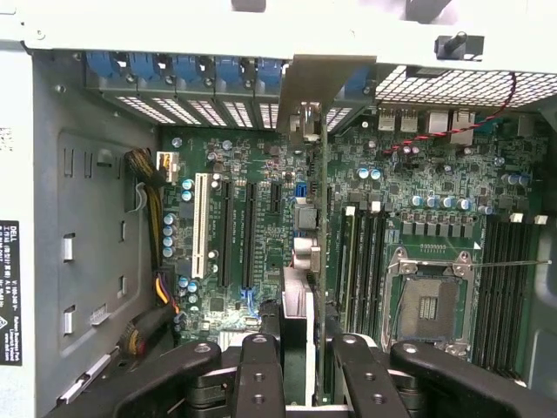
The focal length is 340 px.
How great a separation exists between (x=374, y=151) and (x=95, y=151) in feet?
0.68

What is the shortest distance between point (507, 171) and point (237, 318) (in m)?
0.26

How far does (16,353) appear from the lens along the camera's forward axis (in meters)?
0.15

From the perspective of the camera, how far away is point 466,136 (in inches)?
10.15

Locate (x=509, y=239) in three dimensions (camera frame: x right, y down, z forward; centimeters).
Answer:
(19.8, 2.3, 29.0)

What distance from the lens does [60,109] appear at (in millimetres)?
159

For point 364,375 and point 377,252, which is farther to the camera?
point 377,252

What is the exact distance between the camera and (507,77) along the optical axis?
7.48 inches

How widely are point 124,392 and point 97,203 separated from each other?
0.480 feet

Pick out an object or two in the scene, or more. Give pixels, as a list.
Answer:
- thin dark gpu card (319, 218)

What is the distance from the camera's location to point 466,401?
85 millimetres

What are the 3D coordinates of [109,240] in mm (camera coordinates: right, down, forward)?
(-107, 17, 217)

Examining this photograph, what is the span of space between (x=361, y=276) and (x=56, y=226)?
22.6 cm

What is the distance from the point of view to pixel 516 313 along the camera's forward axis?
0.29 meters

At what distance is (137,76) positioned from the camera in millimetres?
172

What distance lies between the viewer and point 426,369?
0.09m

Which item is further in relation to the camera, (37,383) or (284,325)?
(37,383)

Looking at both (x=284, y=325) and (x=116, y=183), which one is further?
(x=116, y=183)
